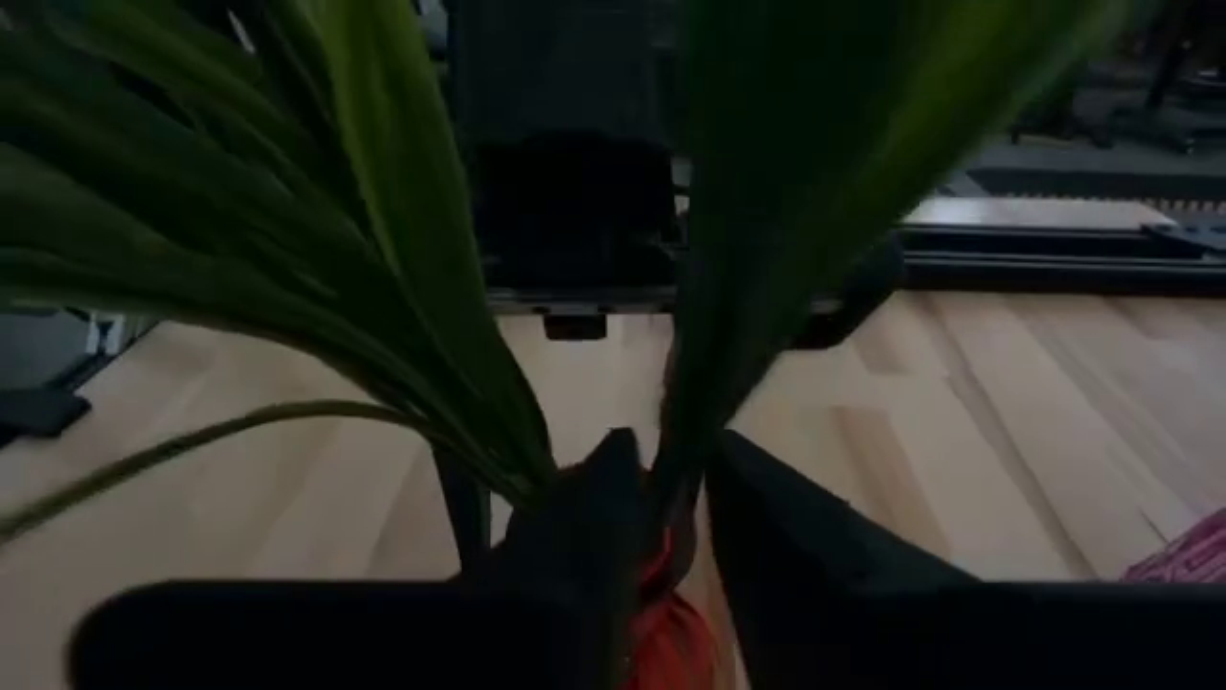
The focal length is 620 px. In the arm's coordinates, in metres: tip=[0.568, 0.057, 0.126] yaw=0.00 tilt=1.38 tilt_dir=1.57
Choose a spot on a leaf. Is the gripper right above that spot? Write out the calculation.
Leaf: at (87, 487)
Going straight down, the gripper lands: below the picture
Error right in the picture ≈ -0.240 m
Error up in the picture ≈ 0.110 m
Picture right, in the arm's axes = (cos(yaw), sin(yaw)) = (cos(0.00), sin(0.00)) = (1.000, 0.000)
Picture up, in the arm's axes = (-sin(yaw), cos(yaw)) = (0.000, 1.000)
Move = error right × picture right + error up × picture up = -0.240 × (1.000, 0.000) + 0.110 × (0.000, 1.000) = (-0.240, 0.110) m
Target = tip + move = (0.568, 0.057) + (-0.240, 0.110) = (0.328, 0.167) m
Length of the move = √((-0.240)² + 0.110²) = 0.264 m
Lined up (within 0.02 m)? 0.264 ≥ 0.02, so no
